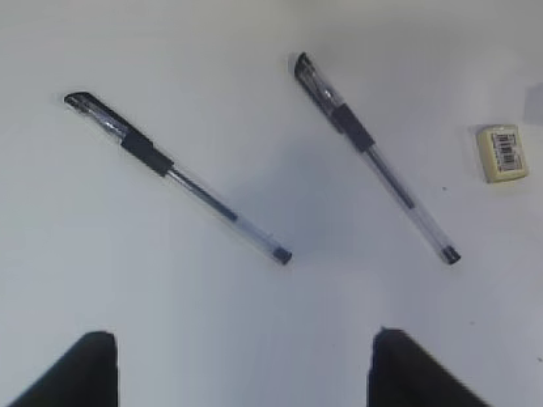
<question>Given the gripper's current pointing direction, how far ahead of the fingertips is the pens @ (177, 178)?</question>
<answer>9.2 in</answer>
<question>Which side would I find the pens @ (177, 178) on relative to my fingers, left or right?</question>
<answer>Left</answer>
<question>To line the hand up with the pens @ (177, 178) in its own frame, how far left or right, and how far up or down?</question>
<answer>1.3 in left; 1.5 in down</answer>
